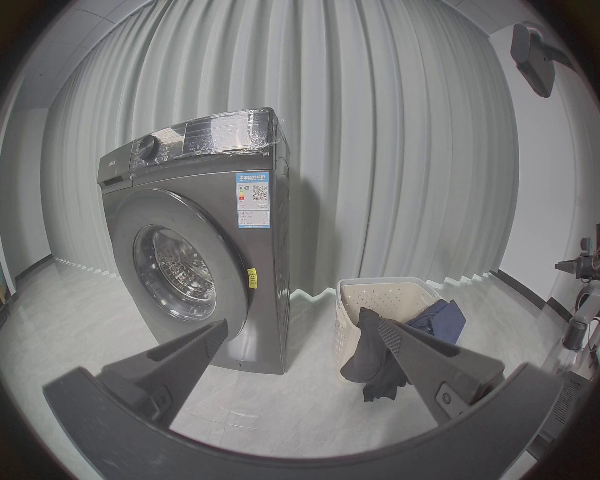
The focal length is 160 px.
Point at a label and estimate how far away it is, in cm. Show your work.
Pixel: (252, 201)
Edges: (252, 172), (254, 228)
Size in the image = √((254 − 252)² + (228 − 172)²) = 56 px
Actual size ≈ 10.9 cm
Distance = focal length × actual size ÷ size in the image = 160 × 10.9 ÷ 56 = 31.1 cm
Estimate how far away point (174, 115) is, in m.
0.65
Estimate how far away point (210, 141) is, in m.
0.26
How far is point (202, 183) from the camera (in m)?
0.29
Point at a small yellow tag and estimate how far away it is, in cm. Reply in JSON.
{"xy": [252, 278], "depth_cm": 36.3}
